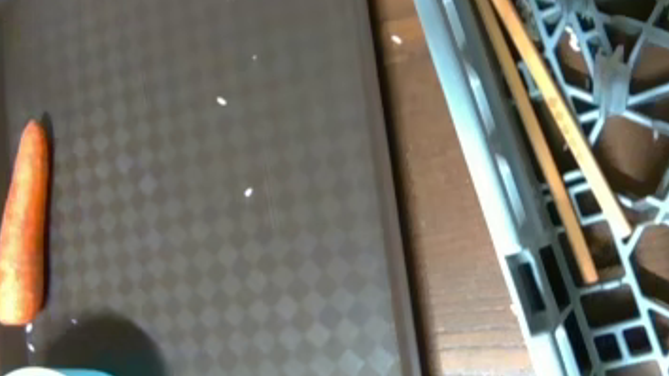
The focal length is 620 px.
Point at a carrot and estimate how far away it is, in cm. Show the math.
Position in the image: (19, 237)
Opposite edges: (17, 324), (24, 128)
Size in the image = sqrt((24 - 17)^2 + (324 - 128)^2) = 196 px
Real size: about 13.1 cm
Depth = focal length * real size / size in the image = 620 * 13.1 / 196 = 41.4 cm
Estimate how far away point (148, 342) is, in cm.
38.8
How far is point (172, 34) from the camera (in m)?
0.392
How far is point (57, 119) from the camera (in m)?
0.422
